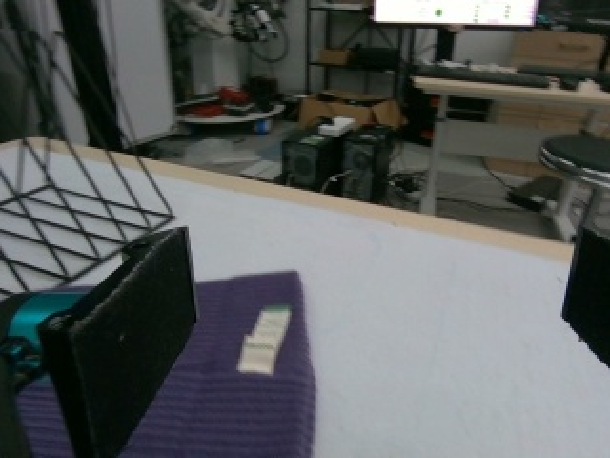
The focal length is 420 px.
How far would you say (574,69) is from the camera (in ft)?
4.865

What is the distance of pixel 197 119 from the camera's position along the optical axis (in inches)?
110.47

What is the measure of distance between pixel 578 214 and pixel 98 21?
2.072 meters

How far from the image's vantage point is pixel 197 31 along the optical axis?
277.2 cm

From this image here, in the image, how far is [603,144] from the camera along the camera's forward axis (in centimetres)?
99.1

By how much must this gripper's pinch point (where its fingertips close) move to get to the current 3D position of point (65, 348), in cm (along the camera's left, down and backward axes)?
(4.9, 1.0, 5.4)

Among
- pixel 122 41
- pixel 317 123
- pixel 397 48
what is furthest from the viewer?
pixel 397 48

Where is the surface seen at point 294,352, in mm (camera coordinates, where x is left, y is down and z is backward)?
(6, 76, -256)

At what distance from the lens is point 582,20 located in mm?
1395

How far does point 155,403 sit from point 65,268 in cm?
19.6

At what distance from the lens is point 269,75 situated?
11.327 ft

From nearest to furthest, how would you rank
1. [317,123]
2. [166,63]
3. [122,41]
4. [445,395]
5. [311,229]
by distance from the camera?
1. [445,395]
2. [311,229]
3. [317,123]
4. [122,41]
5. [166,63]

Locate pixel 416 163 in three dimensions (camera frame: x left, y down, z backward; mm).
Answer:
(-687, -404, -2499)

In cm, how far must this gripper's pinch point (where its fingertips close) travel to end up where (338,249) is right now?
28.9

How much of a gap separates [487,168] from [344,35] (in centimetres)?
155.6

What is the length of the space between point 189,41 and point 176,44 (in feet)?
0.332

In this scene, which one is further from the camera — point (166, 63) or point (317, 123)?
point (166, 63)

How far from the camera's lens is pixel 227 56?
302.1 centimetres

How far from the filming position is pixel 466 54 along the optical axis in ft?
8.961

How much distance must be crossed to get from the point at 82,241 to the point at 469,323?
35.7cm

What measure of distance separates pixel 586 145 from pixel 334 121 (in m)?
1.074

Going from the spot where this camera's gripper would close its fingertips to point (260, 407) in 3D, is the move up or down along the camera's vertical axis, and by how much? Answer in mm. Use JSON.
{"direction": "down", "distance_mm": 89}

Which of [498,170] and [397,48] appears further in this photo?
[397,48]

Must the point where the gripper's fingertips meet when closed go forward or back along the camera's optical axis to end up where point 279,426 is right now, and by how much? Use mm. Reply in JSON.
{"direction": "forward", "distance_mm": 103}

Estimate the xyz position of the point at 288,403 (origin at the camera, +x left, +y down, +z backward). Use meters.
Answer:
(0.008, 0.094, -0.224)

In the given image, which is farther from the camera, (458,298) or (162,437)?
(458,298)

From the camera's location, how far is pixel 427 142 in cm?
277.9
